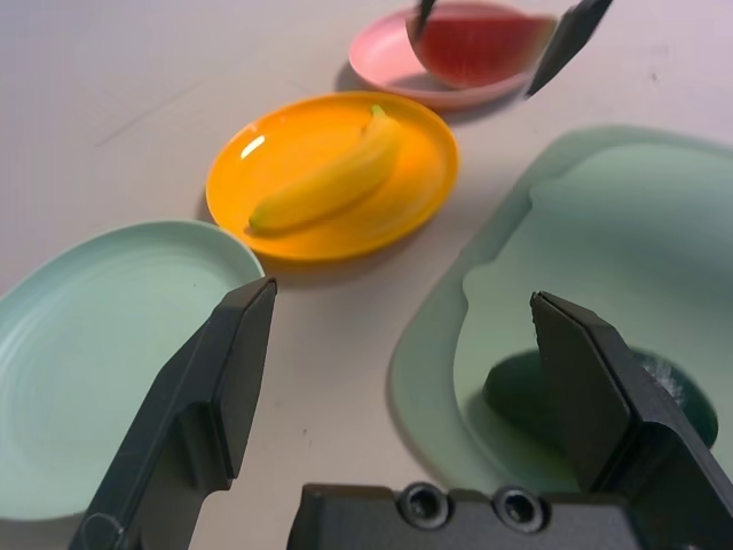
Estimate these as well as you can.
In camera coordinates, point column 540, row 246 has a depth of 30.0 centimetres.
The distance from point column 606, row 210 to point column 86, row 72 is 59.5 centimetres.
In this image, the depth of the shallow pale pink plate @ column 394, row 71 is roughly 46.0 centimetres.
